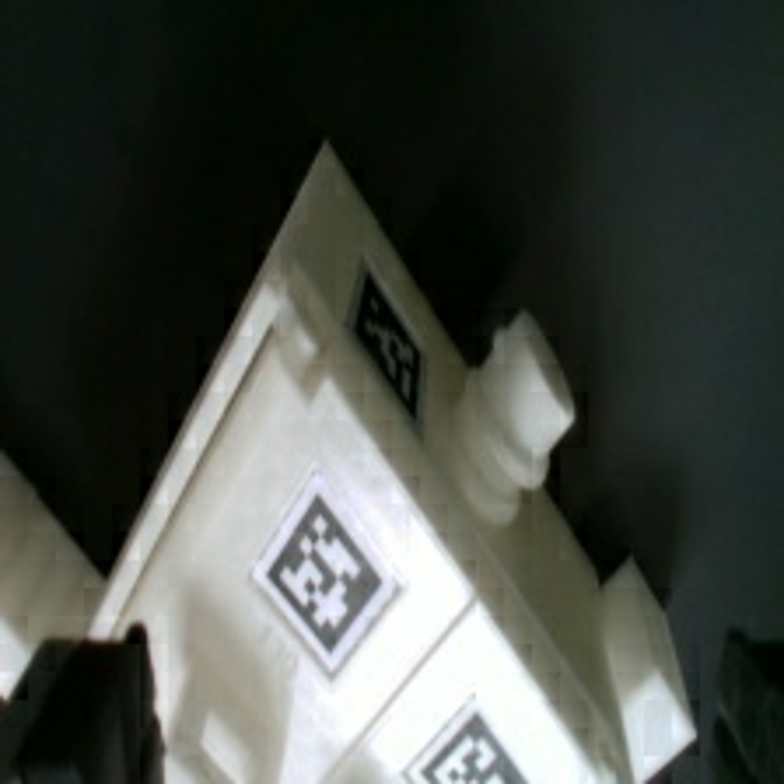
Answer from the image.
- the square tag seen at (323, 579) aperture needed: 2.5cm
